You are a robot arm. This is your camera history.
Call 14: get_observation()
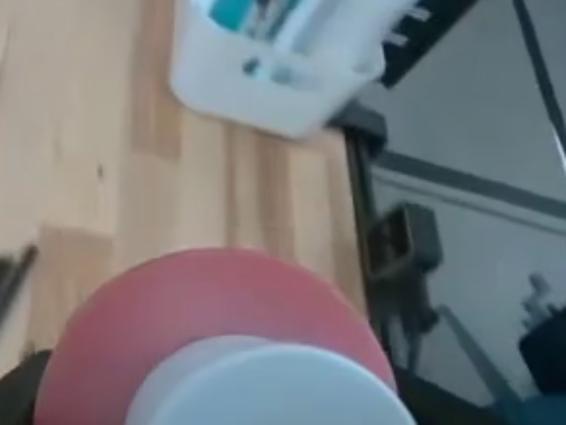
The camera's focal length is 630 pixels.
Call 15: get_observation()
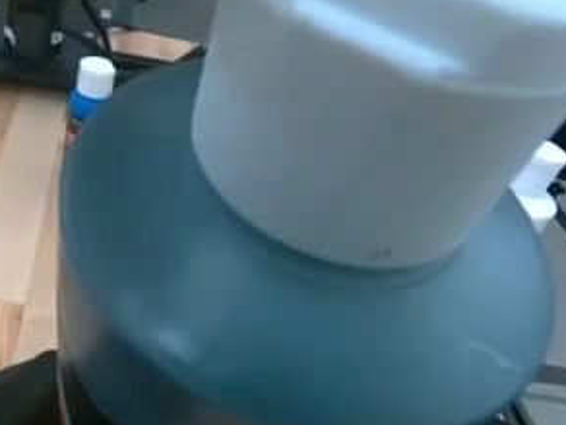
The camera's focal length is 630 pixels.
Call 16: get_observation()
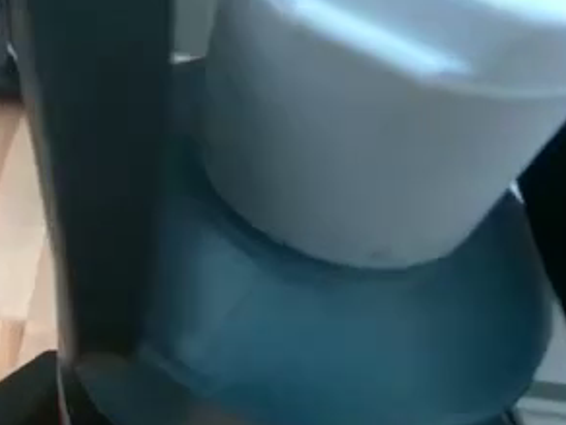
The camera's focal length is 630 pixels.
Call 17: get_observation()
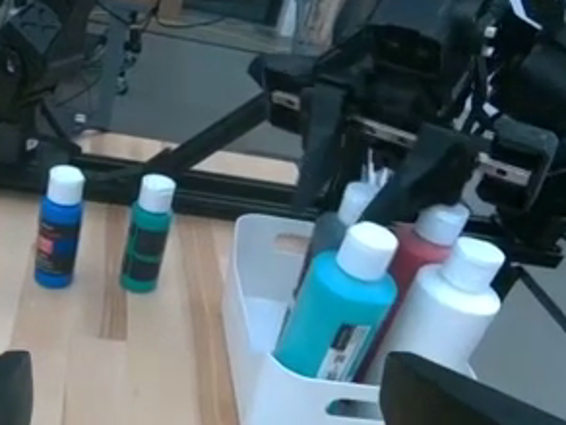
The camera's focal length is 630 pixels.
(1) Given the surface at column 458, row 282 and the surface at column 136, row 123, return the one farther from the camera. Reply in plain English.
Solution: The surface at column 136, row 123 lies farther out.
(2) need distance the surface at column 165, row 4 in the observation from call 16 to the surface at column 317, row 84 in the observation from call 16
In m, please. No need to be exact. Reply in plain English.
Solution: Best guess: 0.01 m.
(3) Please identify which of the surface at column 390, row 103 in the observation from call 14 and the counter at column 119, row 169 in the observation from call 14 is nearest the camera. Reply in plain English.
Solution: Going with the counter at column 119, row 169 in the observation from call 14.
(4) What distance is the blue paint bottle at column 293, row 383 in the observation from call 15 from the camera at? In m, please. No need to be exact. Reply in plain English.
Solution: Roughly 0.05 m.
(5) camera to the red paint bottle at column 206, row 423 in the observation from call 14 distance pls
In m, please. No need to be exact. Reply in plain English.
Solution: Its depth is about 0.05 m.
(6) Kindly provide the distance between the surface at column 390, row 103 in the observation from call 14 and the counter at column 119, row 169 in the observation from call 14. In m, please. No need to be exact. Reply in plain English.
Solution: They're about 1.64 m apart.
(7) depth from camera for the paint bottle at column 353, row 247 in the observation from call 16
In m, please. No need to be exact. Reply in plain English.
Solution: Roughly 0.05 m from the viewpoint.
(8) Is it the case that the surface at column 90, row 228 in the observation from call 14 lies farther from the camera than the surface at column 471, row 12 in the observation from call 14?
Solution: no
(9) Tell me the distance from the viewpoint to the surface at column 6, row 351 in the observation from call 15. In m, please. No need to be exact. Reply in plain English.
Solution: The camera is 0.34 m from the surface at column 6, row 351 in the observation from call 15.
